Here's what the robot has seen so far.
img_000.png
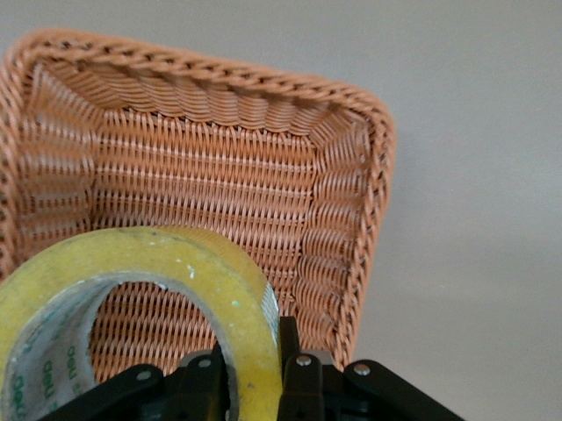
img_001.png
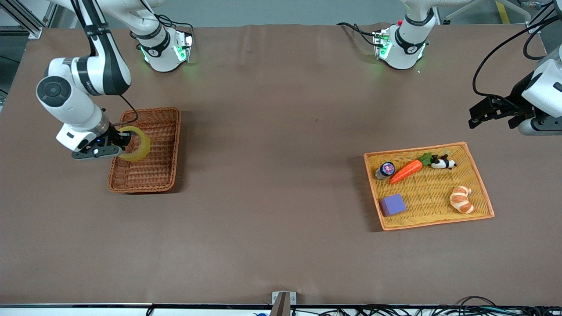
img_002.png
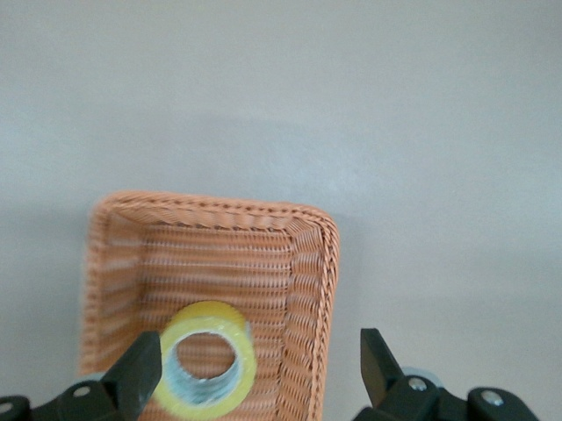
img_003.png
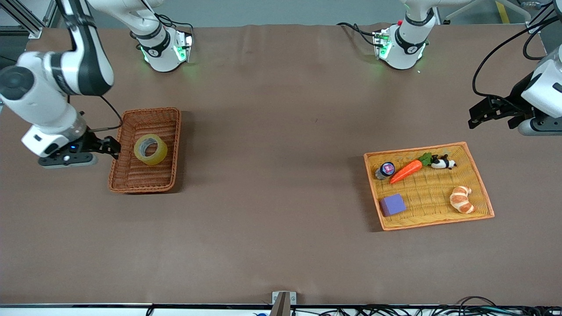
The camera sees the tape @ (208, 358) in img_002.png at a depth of 39.8 centimetres.
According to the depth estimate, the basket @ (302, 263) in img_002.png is 38.5 centimetres from the camera.
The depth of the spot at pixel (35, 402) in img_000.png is 13.1 centimetres.
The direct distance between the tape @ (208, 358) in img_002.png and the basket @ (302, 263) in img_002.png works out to 16.0 centimetres.
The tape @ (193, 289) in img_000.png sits 11.9 centimetres from the camera.
